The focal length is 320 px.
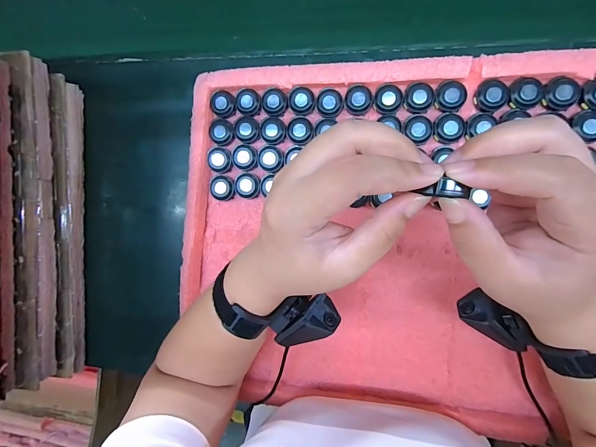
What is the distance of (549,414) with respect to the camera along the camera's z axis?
31.9 cm

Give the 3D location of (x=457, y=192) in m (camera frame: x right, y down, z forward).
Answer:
(0.077, -0.015, 0.153)

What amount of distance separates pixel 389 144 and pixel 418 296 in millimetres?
243

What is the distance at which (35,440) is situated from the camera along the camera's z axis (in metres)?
0.724

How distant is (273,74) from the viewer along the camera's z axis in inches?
13.49

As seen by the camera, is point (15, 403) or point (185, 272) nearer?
point (185, 272)

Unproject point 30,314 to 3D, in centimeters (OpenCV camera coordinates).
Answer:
(-30.5, 10.4, 35.9)

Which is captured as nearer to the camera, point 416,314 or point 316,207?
point 316,207

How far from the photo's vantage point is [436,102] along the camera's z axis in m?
0.320

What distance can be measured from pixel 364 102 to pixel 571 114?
0.197 meters

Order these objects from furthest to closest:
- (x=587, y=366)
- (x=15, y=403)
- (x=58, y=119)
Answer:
(x=15, y=403)
(x=58, y=119)
(x=587, y=366)

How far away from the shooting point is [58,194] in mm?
387

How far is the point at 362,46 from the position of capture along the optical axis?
0.370 m

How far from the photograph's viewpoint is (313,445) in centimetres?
26.1

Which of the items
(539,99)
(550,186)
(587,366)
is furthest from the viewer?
(539,99)

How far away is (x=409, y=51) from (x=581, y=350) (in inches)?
12.57

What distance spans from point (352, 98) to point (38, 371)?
47.7 cm

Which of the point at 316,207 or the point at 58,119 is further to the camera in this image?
the point at 58,119

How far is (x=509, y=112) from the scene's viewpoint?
312 mm

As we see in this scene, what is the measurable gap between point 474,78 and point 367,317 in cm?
27.0

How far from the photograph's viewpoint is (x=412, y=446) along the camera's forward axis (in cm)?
26.3

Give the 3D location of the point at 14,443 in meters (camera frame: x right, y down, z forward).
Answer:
(-0.657, 0.509, 0.730)

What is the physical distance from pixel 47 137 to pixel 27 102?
40 mm
